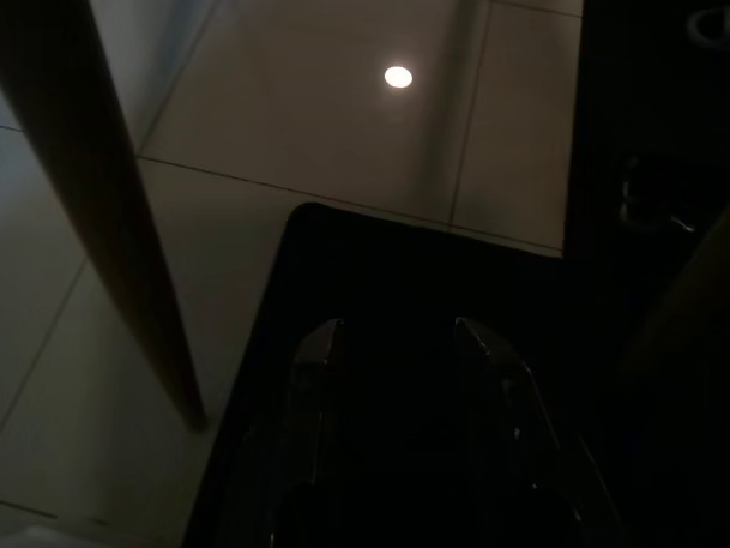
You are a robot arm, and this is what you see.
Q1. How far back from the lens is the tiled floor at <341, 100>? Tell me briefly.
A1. The z-distance from the camera to the tiled floor at <341, 100> is 90.9 centimeters.

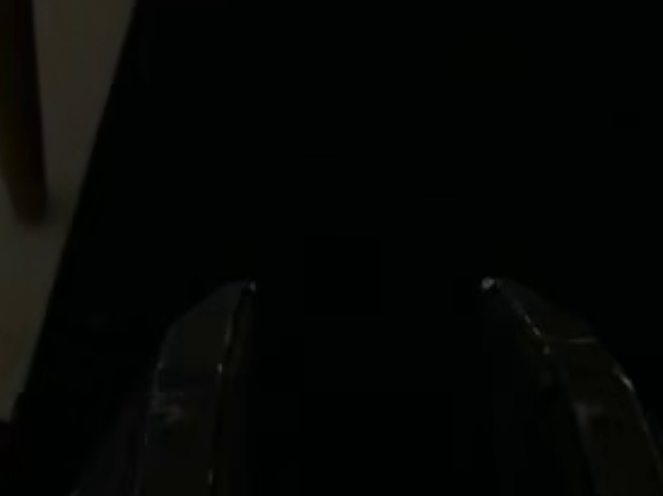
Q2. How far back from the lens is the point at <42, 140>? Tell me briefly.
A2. The z-distance from the camera to the point at <42, 140> is 72.6 centimeters.

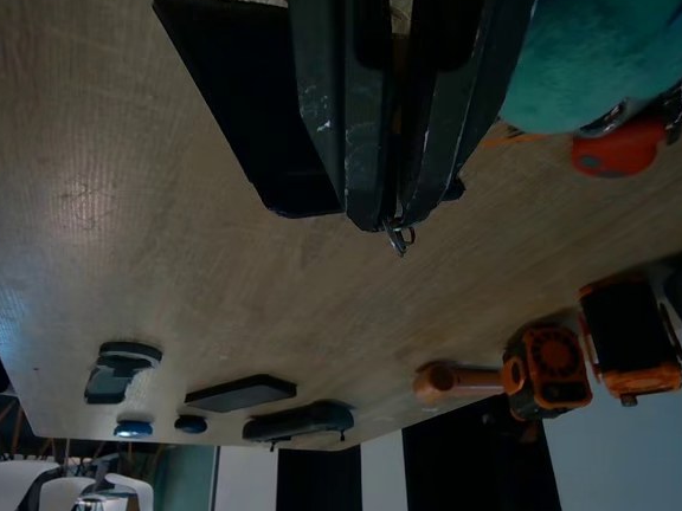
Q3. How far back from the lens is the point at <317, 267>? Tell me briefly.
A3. The z-distance from the camera to the point at <317, 267> is 37.5 centimeters.

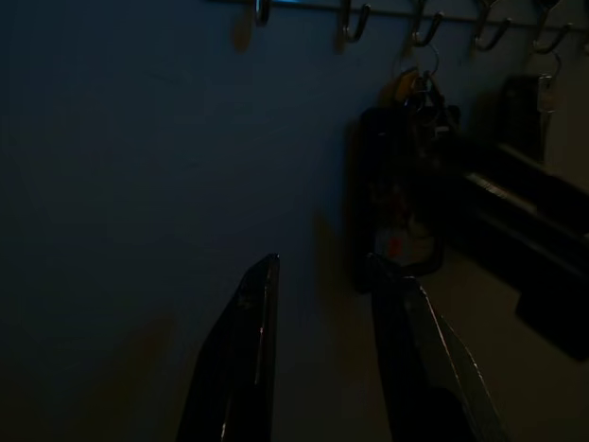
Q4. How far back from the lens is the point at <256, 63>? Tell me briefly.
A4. The z-distance from the camera to the point at <256, 63> is 16.0 centimeters.

